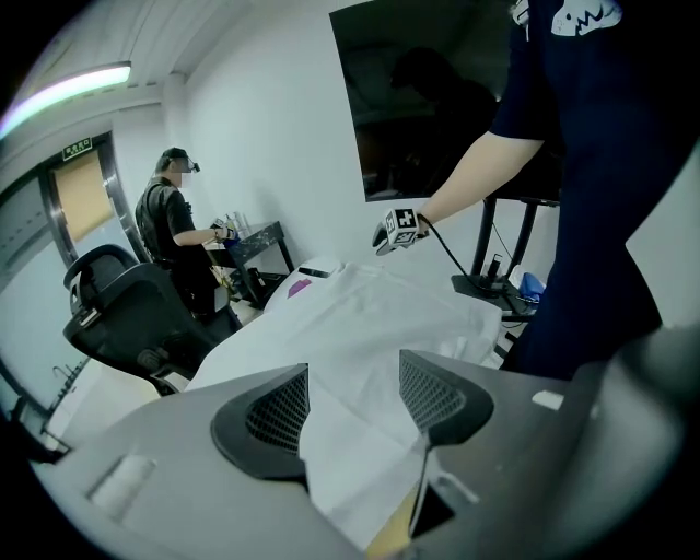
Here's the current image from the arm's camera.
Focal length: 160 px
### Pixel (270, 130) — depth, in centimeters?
85.4 cm.

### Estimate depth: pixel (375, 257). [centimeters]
117.0 cm.

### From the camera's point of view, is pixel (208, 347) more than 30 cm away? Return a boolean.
True

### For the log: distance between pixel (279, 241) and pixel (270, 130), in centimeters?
86.2 cm.

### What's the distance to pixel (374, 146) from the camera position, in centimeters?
42.4 cm.

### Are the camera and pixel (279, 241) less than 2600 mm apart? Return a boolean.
True

